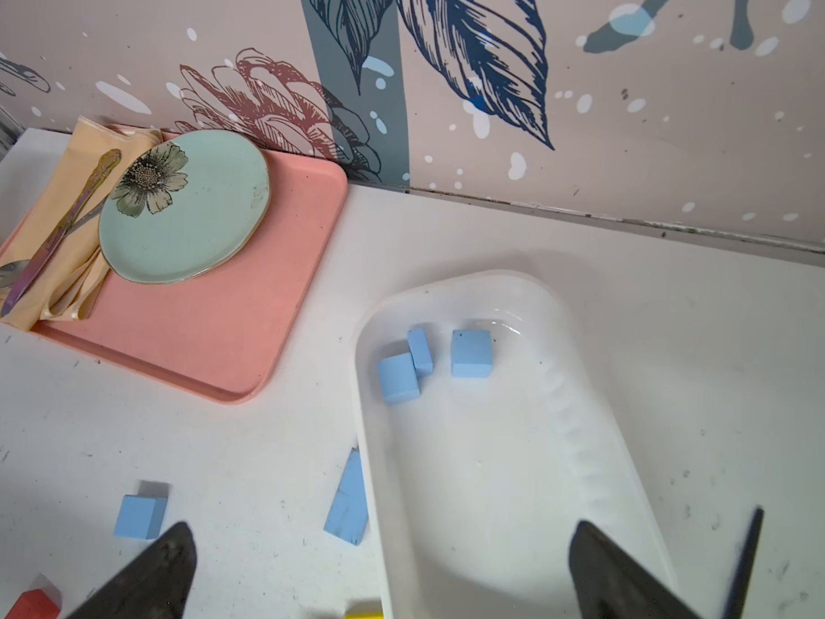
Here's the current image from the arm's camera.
**Question:** Which is positioned closer to the gripper's fingertips, the small blue block at column 472, row 343 or the sky-blue wooden block at column 139, row 522?
**Answer:** small blue block

**Question:** In the frame, which way do you look from the sky-blue wooden block at column 139, row 522 to find the sky-blue wooden cube at column 398, row 380: down or up?
**Answer:** up

**Question:** The sky-blue wooden block at column 139, row 522: which way does the sky-blue wooden cube at column 398, row 380 have to move to get there, right or left?
**Answer:** left

